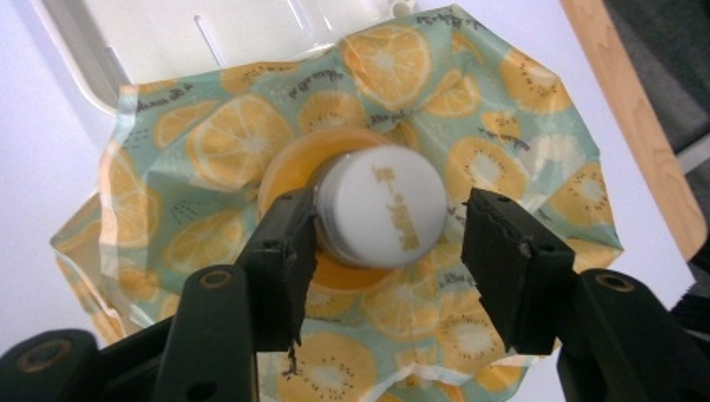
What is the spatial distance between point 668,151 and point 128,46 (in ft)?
1.581

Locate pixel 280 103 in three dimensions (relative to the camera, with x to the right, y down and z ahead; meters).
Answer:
(-0.035, -0.046, 0.172)

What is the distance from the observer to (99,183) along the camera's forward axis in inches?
6.24

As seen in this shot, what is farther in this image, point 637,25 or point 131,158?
point 637,25

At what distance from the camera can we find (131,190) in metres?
0.154

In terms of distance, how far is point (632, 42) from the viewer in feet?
3.713

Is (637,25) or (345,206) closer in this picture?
(345,206)

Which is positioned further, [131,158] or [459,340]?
[459,340]

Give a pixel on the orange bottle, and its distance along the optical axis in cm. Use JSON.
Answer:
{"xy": [380, 205], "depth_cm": 9.3}

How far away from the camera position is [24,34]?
0.205 metres

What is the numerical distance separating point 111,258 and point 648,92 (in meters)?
1.474

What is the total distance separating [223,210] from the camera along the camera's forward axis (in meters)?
0.206

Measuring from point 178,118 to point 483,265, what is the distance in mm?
141

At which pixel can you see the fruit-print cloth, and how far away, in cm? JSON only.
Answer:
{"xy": [509, 158], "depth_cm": 21.0}

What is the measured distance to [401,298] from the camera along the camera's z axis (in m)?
0.184

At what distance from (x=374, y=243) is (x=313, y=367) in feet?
0.367

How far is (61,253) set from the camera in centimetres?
16.8

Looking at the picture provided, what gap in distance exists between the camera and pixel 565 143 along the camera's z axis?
0.200 metres

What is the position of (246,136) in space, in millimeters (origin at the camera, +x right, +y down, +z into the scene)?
(-46, -28, 156)
